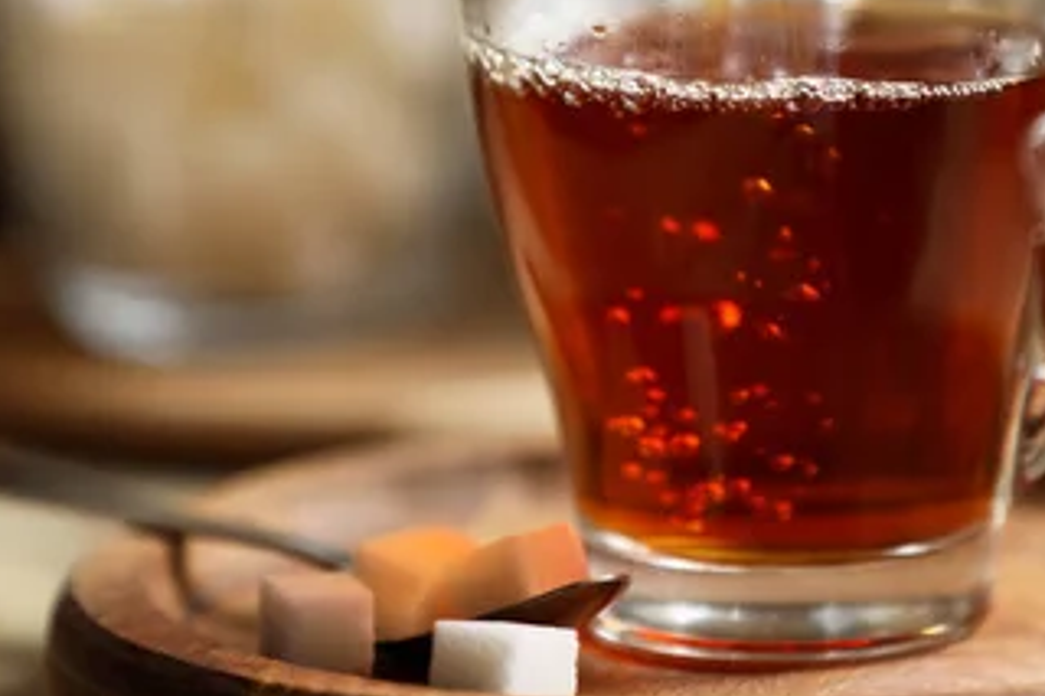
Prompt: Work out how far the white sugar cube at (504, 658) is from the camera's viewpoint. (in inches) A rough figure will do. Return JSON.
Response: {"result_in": 29}

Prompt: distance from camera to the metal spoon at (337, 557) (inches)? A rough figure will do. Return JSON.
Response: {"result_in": 31}

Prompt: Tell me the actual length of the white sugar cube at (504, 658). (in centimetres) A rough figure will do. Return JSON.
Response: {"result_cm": 2}

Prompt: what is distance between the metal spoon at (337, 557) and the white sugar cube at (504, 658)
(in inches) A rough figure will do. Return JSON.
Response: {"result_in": 3}

